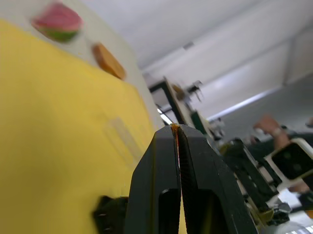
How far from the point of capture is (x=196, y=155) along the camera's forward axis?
0.07 meters

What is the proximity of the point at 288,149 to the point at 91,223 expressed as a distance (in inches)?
10.06

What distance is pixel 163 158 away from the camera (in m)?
0.07

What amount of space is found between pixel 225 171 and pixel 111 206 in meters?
0.18

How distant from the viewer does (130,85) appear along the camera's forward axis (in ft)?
1.91

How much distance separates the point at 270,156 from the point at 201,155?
24.0 cm

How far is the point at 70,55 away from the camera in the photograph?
13.62 inches

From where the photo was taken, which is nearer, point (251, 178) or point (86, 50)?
point (251, 178)

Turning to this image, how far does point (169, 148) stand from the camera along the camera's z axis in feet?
0.24

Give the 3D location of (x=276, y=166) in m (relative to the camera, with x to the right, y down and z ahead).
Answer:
(0.157, 0.067, 0.250)

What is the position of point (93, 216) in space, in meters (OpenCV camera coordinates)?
(-0.071, 0.113, 0.212)

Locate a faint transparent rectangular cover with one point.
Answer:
(122, 136)

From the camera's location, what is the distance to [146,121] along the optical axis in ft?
1.81

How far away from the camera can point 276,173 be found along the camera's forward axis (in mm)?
247

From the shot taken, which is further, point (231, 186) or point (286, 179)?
point (286, 179)

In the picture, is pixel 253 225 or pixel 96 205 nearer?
pixel 253 225

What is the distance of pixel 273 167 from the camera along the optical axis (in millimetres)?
251

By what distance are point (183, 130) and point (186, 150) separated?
0.01 metres
